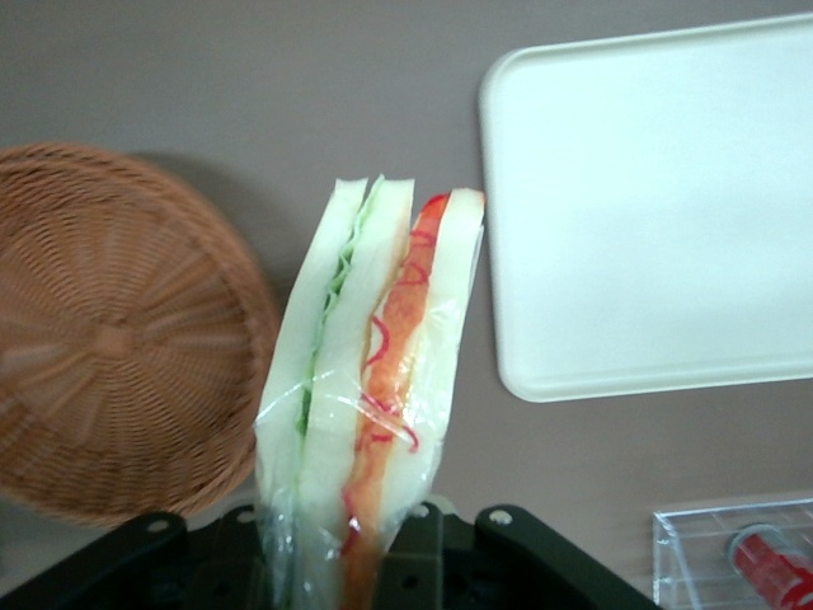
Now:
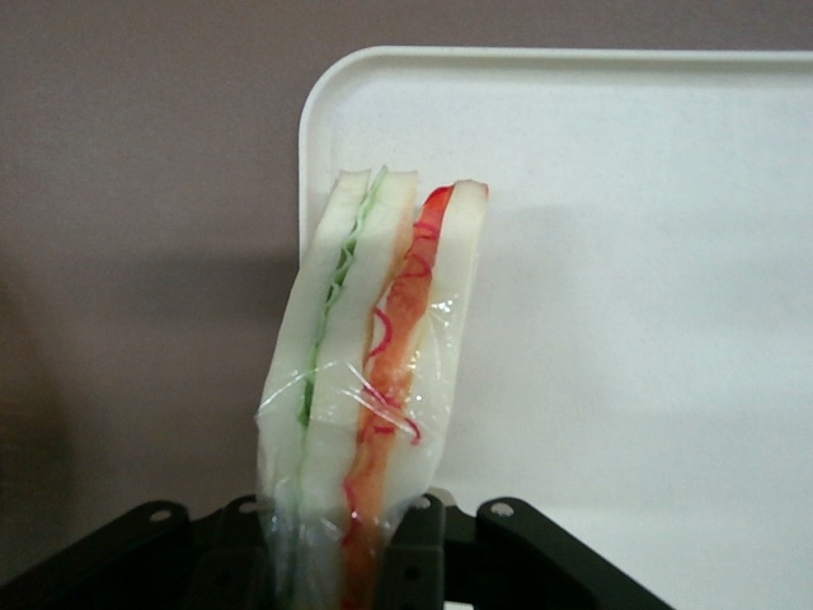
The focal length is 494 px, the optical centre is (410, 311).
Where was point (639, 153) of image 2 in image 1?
[675, 85]
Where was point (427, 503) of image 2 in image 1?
on the gripper
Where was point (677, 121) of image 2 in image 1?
[695, 64]
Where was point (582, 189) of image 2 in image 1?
[645, 111]
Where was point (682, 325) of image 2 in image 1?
[708, 182]
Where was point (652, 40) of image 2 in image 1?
[677, 19]
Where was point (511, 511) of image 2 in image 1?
on the gripper
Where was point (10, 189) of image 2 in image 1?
[296, 159]
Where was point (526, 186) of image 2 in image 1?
[613, 113]
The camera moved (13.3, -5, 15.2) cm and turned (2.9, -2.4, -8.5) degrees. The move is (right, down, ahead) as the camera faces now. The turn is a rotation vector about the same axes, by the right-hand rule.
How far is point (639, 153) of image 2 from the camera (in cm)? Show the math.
Same point in image 1: (675, 85)
Lens distortion: small
With the camera's turn undone = (675, 85) rotated by (-2.9, 2.4, 8.5) degrees = (726, 152)
Disparity in x = 726 - 639 = 87 px
Pixels from centre = 726 - 410 = 316 px
Depth = (focal length × move right - pixels from centre × move ahead) / disparity = (494 × 13.3 - 316 × 15.2) / 87 = (6570.2 - 4803.2) / 87 = 1767 / 87 = 20.3 cm
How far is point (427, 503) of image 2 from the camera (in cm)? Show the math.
Same point in image 1: it moves with the camera, so can't triangulate
Depth by eye ≈ 12.1 cm
